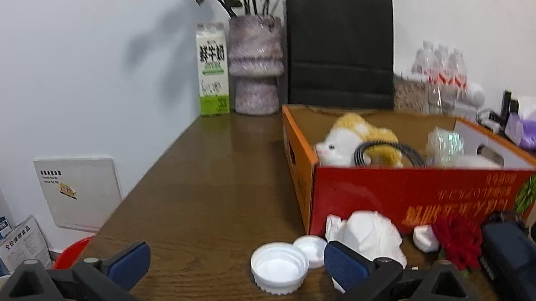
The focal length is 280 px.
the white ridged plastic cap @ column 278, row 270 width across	4.1 cm.
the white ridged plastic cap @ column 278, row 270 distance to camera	18.3 cm.
